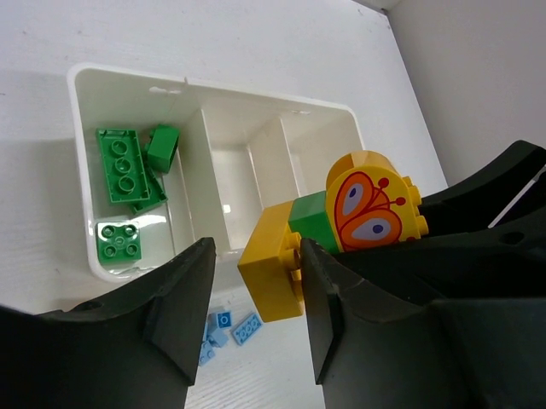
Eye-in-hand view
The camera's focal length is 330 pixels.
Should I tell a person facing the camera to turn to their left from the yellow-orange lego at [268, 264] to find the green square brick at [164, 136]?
No.
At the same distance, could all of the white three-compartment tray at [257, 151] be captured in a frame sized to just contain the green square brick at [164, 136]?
No.
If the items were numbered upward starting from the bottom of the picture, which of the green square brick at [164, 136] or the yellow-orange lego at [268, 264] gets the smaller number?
The yellow-orange lego.
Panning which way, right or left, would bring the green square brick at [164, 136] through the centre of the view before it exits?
Left.
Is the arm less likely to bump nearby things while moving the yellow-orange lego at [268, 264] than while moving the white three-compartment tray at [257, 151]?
Yes.
